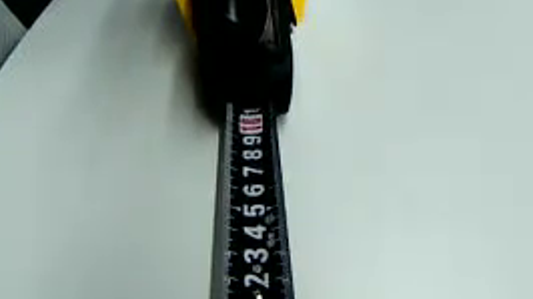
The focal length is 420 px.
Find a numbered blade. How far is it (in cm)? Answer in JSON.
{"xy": [253, 265], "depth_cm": 14.0}
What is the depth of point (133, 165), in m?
0.201
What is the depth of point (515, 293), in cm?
13.2
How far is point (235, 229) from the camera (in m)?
0.151
